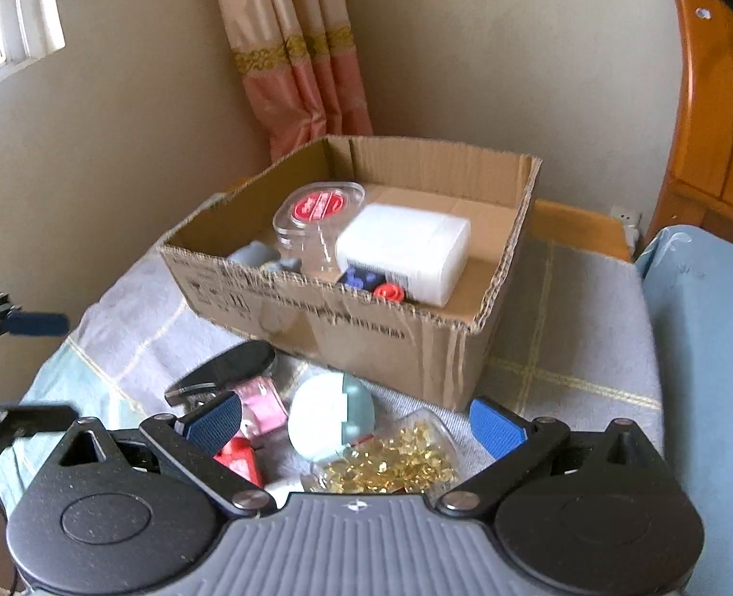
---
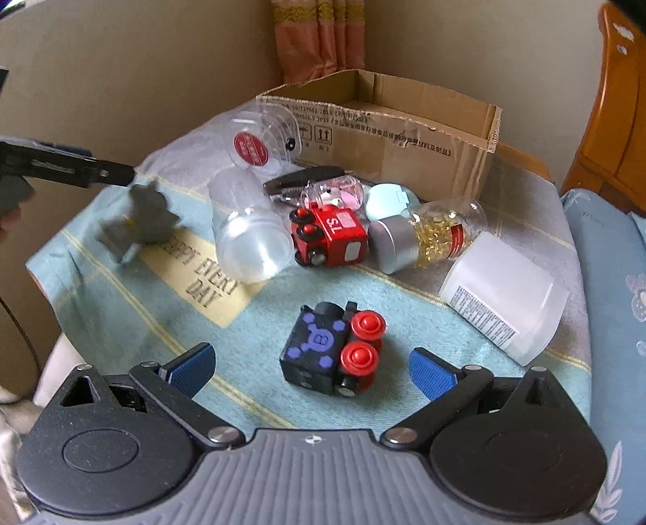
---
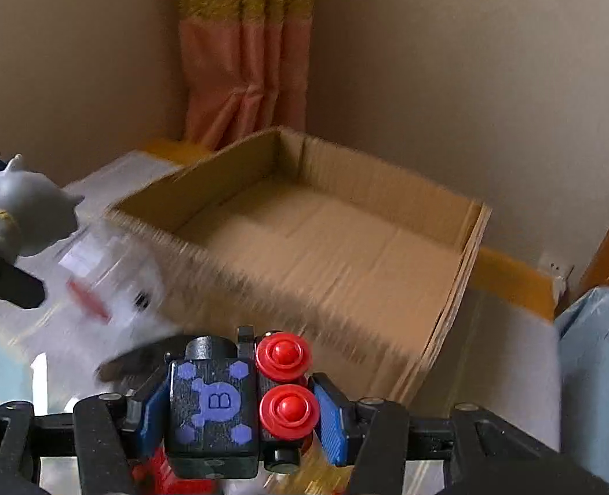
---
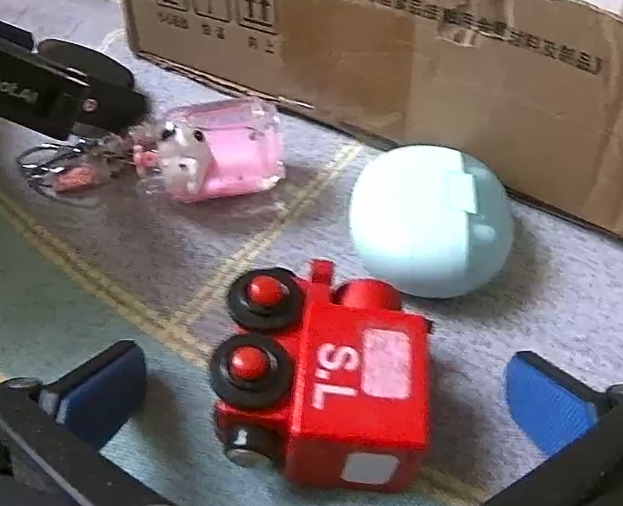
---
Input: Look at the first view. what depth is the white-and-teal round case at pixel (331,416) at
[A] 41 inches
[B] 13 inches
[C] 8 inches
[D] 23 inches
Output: [C]
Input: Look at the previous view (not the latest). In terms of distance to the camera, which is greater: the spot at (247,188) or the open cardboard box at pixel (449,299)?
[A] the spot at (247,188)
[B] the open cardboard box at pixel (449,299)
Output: [A]
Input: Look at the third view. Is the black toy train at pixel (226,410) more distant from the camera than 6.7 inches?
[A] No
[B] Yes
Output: [A]
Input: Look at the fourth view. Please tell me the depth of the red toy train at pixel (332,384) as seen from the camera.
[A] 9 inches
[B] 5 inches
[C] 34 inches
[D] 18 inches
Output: [B]
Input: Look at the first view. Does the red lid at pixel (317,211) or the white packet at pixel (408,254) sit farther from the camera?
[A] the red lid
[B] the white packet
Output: [A]
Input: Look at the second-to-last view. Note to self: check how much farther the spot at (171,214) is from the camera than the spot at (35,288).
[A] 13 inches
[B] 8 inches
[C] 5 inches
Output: [B]
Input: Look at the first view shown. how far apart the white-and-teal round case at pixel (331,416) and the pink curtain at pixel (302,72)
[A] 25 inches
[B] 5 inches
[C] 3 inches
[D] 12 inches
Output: [A]
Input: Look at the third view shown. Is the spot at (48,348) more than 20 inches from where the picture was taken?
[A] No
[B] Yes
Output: [A]
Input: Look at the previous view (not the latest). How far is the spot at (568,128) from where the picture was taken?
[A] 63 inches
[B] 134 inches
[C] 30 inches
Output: [C]
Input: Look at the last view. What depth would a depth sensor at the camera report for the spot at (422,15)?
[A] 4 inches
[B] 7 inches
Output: [B]
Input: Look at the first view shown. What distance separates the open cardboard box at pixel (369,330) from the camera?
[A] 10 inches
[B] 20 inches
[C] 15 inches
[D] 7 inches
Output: [D]
